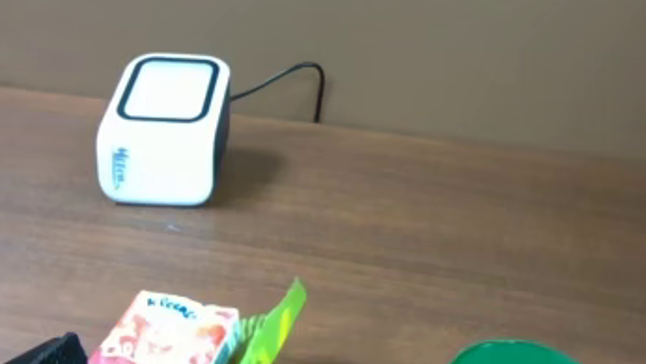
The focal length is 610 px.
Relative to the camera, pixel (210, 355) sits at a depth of 10.5 in.
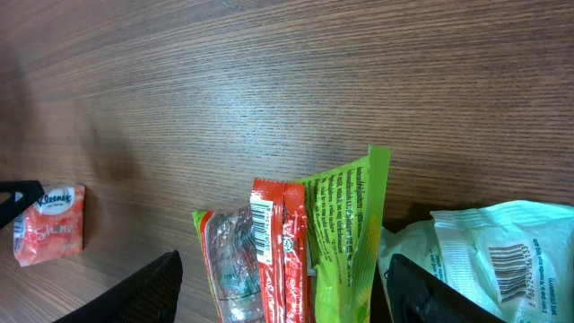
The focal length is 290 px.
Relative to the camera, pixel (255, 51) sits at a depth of 7.9 in.
